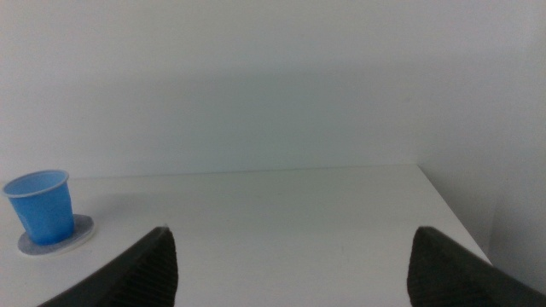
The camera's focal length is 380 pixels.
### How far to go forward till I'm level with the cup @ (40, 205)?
around 12.1 inches

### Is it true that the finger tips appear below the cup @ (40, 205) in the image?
yes

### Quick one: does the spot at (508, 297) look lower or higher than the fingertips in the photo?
lower

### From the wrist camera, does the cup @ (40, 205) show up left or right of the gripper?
left

